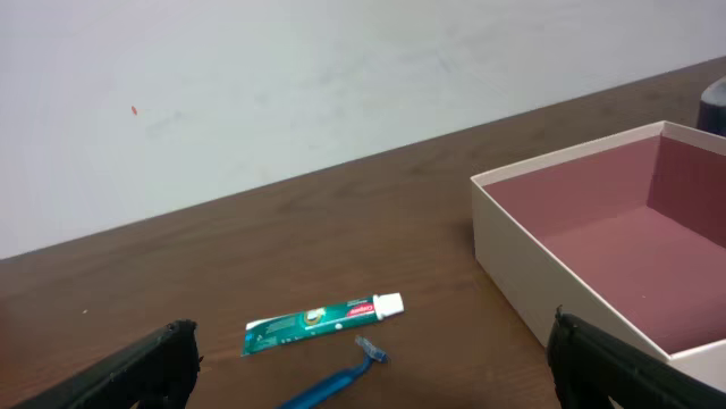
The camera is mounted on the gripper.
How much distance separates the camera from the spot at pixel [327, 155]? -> 24.1 in
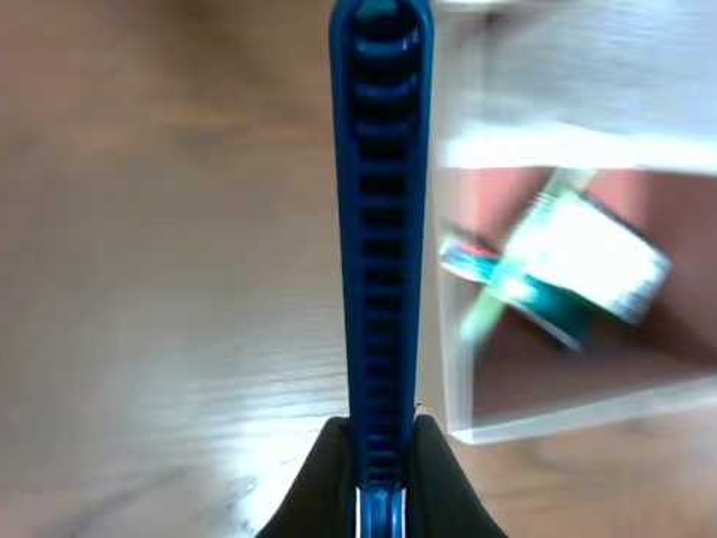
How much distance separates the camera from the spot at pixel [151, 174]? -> 10.4 in
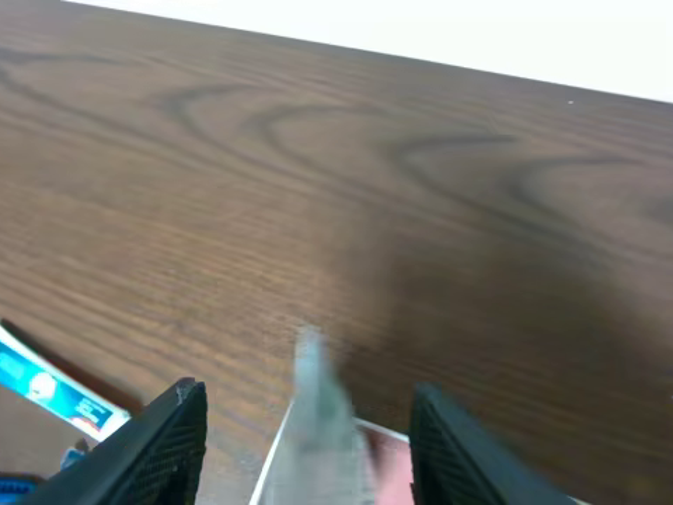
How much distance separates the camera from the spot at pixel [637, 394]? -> 11.4 in
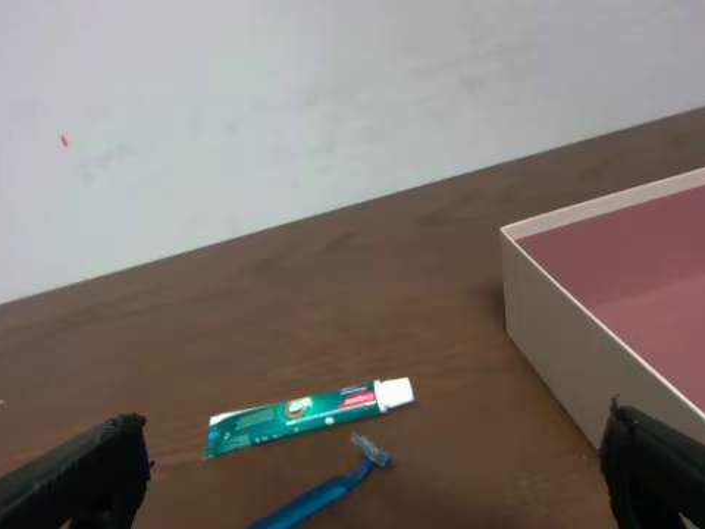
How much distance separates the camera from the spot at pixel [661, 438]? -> 3.1 in
